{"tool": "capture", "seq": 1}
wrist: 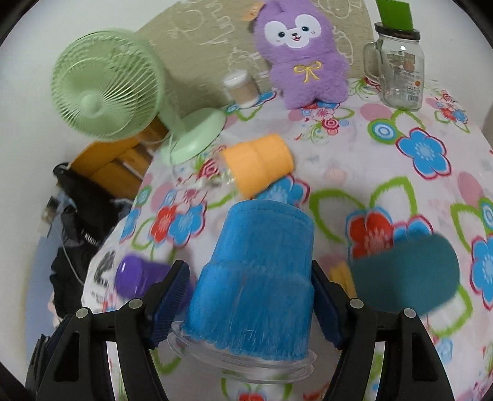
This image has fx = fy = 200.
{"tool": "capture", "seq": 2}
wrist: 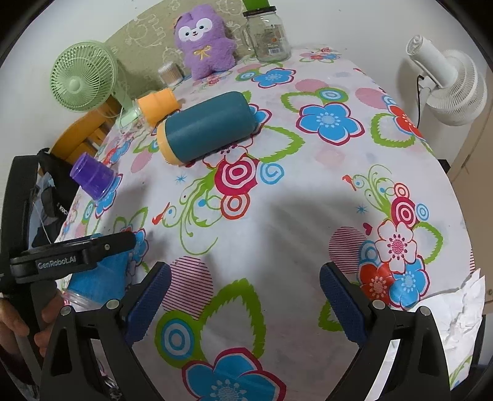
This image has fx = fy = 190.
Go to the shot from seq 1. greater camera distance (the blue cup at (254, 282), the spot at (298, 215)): the spot at (298, 215)
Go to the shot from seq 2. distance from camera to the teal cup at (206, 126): 7.3 inches
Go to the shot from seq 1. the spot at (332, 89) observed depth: 10.5 inches
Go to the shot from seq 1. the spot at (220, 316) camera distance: 2.6 inches
